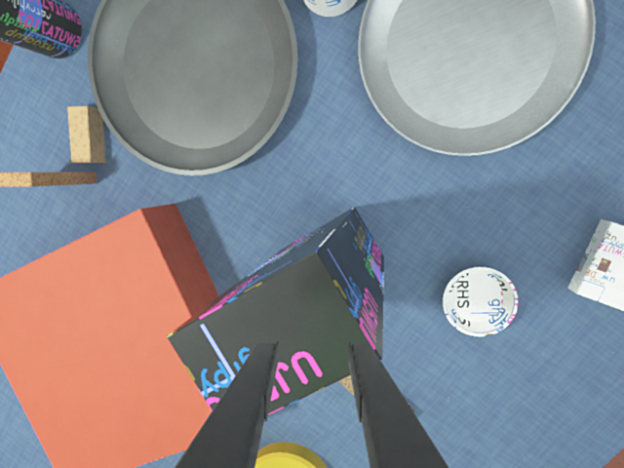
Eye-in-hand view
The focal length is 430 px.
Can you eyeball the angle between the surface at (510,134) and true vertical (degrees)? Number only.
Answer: 64
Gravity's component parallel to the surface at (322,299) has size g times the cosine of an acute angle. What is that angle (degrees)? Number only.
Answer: 90
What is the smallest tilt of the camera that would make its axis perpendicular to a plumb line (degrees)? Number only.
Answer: 77
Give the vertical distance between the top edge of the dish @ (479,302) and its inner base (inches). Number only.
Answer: 0.5
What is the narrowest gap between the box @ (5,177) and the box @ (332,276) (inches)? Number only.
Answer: 7.8
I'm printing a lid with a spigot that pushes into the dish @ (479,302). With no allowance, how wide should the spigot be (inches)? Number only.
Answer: 2.3
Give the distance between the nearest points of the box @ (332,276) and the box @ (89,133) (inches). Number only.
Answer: 7.7
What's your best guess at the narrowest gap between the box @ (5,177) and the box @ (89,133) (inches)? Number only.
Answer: 0.3
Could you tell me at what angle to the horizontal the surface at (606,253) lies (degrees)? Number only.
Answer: 0
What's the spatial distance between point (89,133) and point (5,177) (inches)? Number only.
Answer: 3.2
